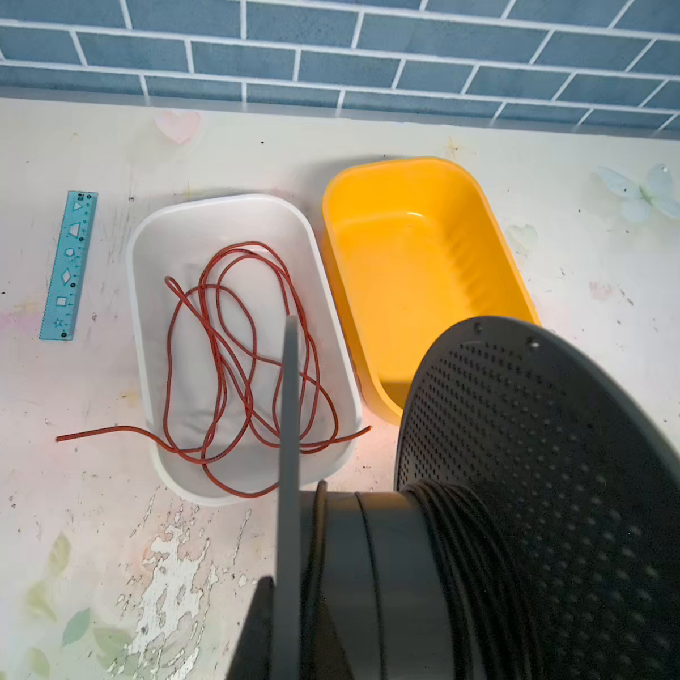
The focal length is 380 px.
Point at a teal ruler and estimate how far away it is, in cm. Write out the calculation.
Pixel: (69, 265)
Opposite edges: (56, 340), (81, 191)
Apparent span = sqrt((81 - 56)^2 + (340 - 191)^2) = 151 px
Actual span: about 15.9 cm
Distance from the camera = focal length * actual span / apparent span = 380 * 15.9 / 151 = 40.0 cm
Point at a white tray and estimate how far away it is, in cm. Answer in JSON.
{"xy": [154, 247], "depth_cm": 35.5}
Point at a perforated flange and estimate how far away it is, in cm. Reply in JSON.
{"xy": [588, 488], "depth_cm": 7.8}
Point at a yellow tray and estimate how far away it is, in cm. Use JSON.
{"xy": [419, 259], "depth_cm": 42.1}
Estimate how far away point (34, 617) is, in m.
0.301
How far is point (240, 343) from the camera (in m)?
0.372
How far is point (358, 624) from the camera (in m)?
0.101
